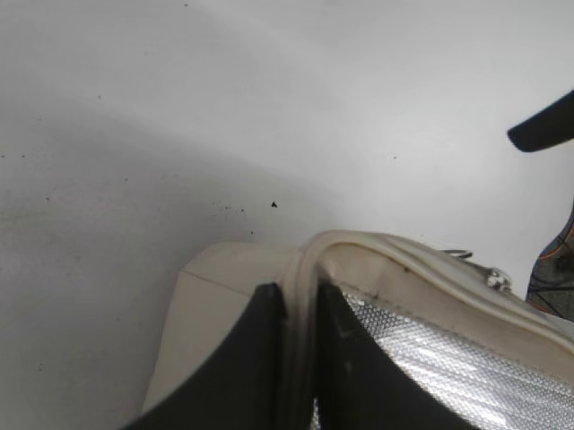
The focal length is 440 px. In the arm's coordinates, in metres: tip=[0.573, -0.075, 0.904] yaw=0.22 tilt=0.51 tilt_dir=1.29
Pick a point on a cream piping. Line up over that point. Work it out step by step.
Cream piping: at (303, 300)
Where the gripper would land: (297, 330)
Gap right in the picture ≈ -0.002 m
Gap up in the picture ≈ 0.010 m
Picture right, in the arm's axes = (cos(yaw), sin(yaw)) = (cos(0.22), sin(0.22)) = (0.976, 0.218)
Picture up, in the arm's axes = (-sin(yaw), cos(yaw)) = (-0.218, 0.976)
Move = gap right * picture right + gap up * picture up = -0.002 * (0.976, 0.218) + 0.010 * (-0.218, 0.976) = (-0.004, 0.009) m
Goal = tip + move = (0.573, -0.075) + (-0.004, 0.009) = (0.569, -0.066) m
Distance to move = sqrt((-0.004)^2 + 0.009^2) = 0.010 m
Lined up before moving (within 0.02 m)? 0.010 < 0.02, so yes
